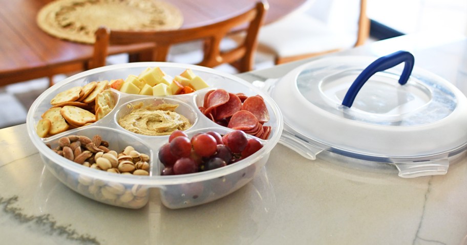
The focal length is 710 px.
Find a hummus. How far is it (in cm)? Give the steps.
Position in the image: (154, 120)
Endpoints: (118, 120), (189, 120)
Apparent size = 189 − 118 = 71 px
Real size ≈ 8.7 cm
Distance from the camera = focal length × real size ÷ apparent size = 710 × 8.7 ÷ 71 = 87.0 cm
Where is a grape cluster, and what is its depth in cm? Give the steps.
Position in the image: (205, 151)
Endpoints: (158, 158), (261, 143)
Apparent size = √((261 − 158)² + (158 − 143)²) = 104 px
Real size ≈ 11.5 cm
Distance from the camera = focal length × real size ÷ apparent size = 710 × 11.5 ÷ 104 = 78.5 cm
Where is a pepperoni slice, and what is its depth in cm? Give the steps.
Position in the image: (256, 108)
Endpoints: (247, 98), (268, 120)
Apparent size = √((268 − 247)² + (120 − 98)²) = 30 px
Real size ≈ 3.9 cm
Distance from the camera = focal length × real size ÷ apparent size = 710 × 3.9 ÷ 30 = 92.3 cm
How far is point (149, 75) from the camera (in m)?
0.93
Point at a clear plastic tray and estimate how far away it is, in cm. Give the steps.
Position in the image: (151, 144)
Endpoints: (32, 140), (276, 142)
Apparent size = √((276 − 32)² + (142 − 140)²) = 244 px
Real size ≈ 27.6 cm
Distance from the camera = focal length × real size ÷ apparent size = 710 × 27.6 ÷ 244 = 80.3 cm
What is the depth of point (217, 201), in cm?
82.4
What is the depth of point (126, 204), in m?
0.79
